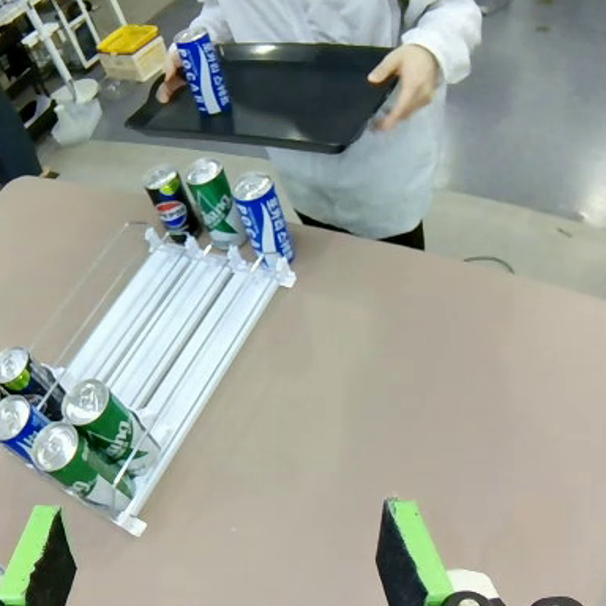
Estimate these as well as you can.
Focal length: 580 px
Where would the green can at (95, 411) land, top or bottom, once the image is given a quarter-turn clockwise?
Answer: top
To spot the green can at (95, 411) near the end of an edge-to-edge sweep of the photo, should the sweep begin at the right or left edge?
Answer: right
